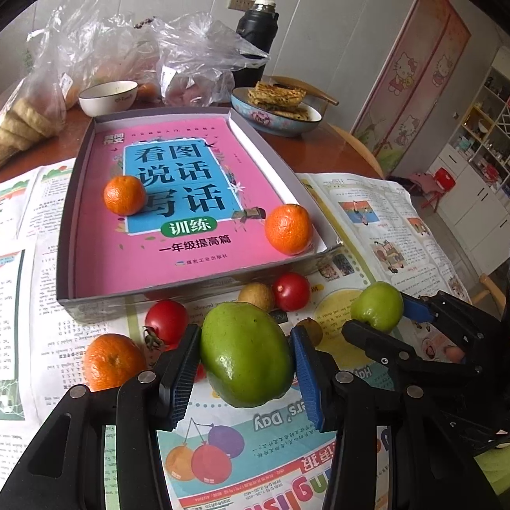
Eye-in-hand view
<question>If the fingers spread to 20 millimeters, is the green fruit at pixel (245, 355) too wide for them? Answer yes or no.</question>
<answer>Yes.</answer>
<question>Okay, so there's the bowl at pixel (265, 121). Is the green fruit at pixel (245, 355) closer to the camera than that, or farther?</question>
<answer>closer</answer>
<question>In the picture, would the large fruit at pixel (112, 358) be moved right or left to get to the bowl at pixel (265, 121)?</question>
<answer>right</answer>
<question>In the photo, is the tray at pixel (213, 179) further right or further left than the large fruit at pixel (112, 358)?</question>
<answer>right</answer>
<question>how far and which way, in camera directions (left/right, up/down, forward/back), is the large fruit at pixel (112, 358) from the green fruit at pixel (245, 355)? I need it in millimetres. No need to be exact. Count right and up and forward as positive.</question>
<answer>[-75, -15, 19]</answer>
<question>From the camera's point of view, does the large fruit at pixel (112, 358) need to move closer or farther to get to the tray at pixel (213, 179)?</question>
<answer>farther</answer>
